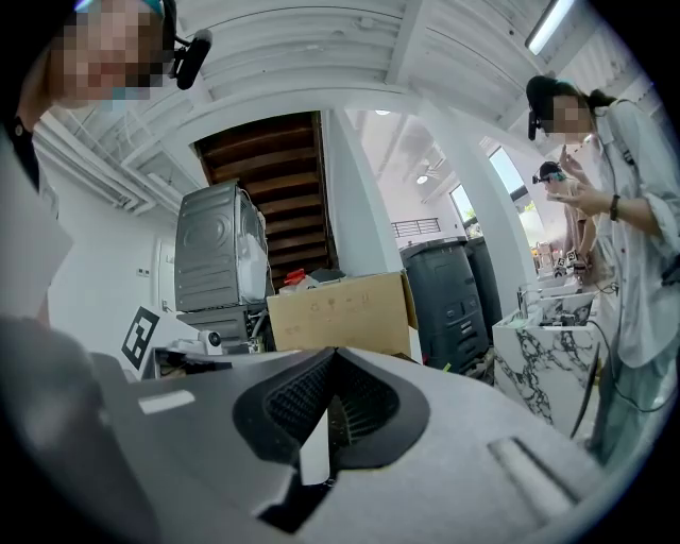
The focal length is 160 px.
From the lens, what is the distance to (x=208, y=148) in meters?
1.147

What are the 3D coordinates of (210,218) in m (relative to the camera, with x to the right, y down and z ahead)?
(-0.803, -0.316, 0.843)

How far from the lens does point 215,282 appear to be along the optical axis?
78.1 centimetres

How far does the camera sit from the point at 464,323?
858 mm

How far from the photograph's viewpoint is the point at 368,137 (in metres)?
3.967

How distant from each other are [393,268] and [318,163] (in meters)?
1.479

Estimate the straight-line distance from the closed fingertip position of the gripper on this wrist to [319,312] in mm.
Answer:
450

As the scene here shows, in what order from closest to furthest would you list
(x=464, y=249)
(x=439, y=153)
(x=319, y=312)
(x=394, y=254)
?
(x=319, y=312) < (x=394, y=254) < (x=464, y=249) < (x=439, y=153)

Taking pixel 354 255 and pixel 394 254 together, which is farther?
pixel 354 255

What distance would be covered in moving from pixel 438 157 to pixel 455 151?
5.100 m

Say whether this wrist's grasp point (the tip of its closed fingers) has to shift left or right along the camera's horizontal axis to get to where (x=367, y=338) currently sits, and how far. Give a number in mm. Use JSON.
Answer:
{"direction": "right", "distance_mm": 116}

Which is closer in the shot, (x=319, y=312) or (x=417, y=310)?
(x=319, y=312)

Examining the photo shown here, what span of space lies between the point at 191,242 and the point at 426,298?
152.4cm

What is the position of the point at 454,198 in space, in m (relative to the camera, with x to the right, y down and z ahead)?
(4.683, -2.795, 5.284)

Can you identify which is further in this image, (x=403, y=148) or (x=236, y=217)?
(x=403, y=148)

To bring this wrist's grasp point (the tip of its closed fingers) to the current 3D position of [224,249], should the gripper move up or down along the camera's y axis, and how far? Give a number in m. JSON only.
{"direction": "up", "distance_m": 0.163}

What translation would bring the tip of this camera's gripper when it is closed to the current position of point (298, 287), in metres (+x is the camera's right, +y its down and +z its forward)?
(-0.190, 0.045, 0.685)

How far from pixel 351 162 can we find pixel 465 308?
1274 millimetres

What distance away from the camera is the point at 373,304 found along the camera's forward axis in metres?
0.564

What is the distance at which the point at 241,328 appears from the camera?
2.462 feet

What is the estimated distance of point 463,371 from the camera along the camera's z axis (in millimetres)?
774

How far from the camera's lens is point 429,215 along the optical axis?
20.516ft

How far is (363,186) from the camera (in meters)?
0.898

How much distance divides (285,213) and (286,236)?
1.354 feet

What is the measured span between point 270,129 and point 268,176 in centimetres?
52.8

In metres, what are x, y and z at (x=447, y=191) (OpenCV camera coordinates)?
(4.732, -3.260, 5.681)

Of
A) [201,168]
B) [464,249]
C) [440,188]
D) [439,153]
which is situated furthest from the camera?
[440,188]
